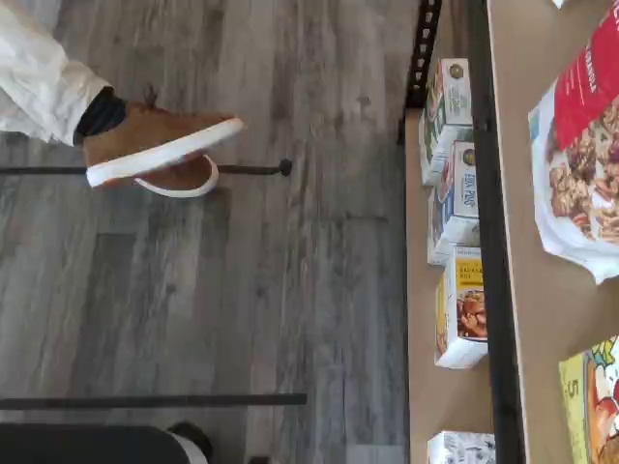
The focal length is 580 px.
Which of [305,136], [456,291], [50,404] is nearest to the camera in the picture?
[456,291]

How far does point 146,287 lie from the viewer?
1.094 meters

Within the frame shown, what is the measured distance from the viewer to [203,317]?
1.068m

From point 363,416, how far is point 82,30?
102.0cm

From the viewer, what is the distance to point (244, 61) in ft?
4.143

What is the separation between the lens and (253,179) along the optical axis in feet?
3.794

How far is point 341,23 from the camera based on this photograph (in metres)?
1.295

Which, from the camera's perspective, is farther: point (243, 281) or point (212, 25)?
point (212, 25)

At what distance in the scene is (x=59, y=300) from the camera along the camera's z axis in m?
1.100

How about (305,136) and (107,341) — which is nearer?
(107,341)

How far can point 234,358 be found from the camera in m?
1.041

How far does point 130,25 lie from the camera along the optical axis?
130.7 cm

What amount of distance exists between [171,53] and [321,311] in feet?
2.171

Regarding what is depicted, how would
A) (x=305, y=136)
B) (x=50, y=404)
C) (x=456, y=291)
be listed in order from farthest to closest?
(x=305, y=136), (x=50, y=404), (x=456, y=291)

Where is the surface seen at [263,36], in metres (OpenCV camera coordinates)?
(-0.120, -0.455, 1.291)

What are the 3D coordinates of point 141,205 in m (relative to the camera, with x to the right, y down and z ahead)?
(-0.346, -0.073, 1.149)

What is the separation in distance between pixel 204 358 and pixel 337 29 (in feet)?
2.490

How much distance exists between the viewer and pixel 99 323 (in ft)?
3.541

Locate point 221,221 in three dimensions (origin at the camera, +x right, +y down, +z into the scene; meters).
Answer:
(-0.186, -0.040, 1.128)

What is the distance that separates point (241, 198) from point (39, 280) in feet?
1.350

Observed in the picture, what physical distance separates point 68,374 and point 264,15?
856 millimetres

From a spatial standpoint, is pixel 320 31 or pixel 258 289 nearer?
pixel 258 289

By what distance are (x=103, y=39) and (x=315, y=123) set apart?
1.695 ft
